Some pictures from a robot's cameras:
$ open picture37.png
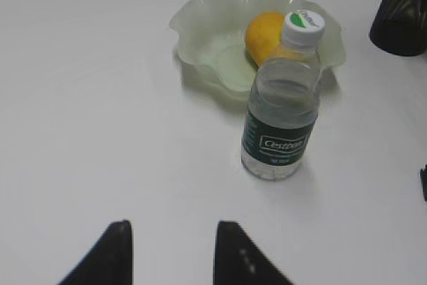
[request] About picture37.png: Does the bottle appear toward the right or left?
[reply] Right.
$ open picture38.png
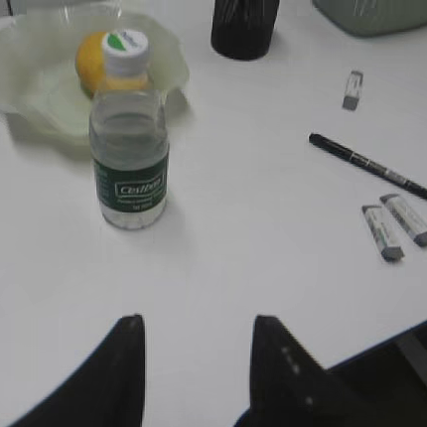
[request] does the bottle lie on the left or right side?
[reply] Left.
